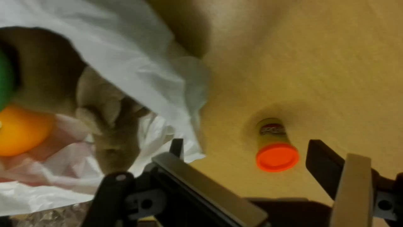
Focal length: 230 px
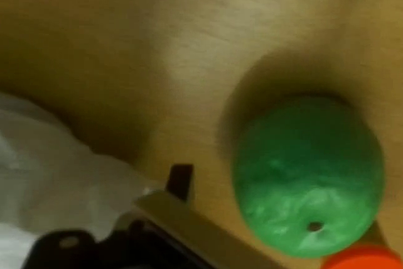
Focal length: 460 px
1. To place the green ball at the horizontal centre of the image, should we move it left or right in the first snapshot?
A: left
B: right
B: right
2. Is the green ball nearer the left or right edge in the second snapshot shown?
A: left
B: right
B: right
